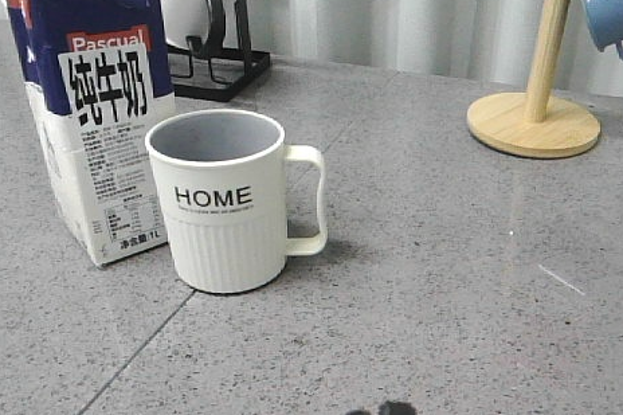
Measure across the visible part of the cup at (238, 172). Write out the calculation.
Real size ≈ 11.6 cm
Edge pixels: (224, 109), (265, 282)
Apparent size = √((265 - 224)² + (282 - 109)²) = 178 px
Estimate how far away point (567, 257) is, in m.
0.476
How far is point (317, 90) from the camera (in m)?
0.727
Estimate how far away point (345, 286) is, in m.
0.441
